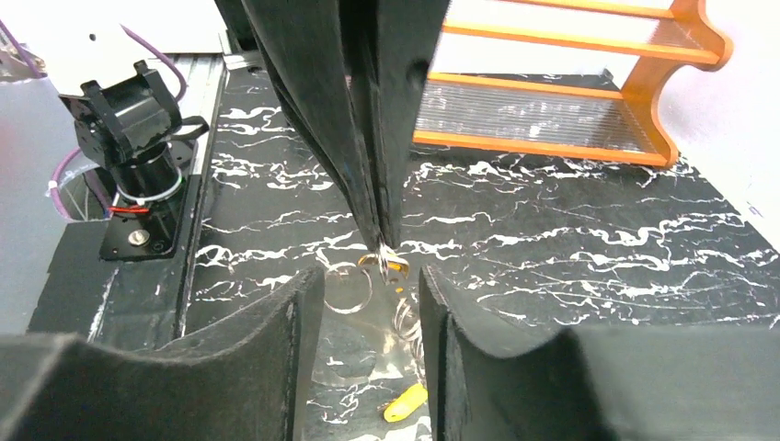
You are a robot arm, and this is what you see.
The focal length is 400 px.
To line the gripper up with the yellow tag seen at (413, 397), it needs to move 27 millimeters right.
The forward distance from the fingertips along the gripper's axis to the yellow tag seen at (413, 397) is 20 millimeters.
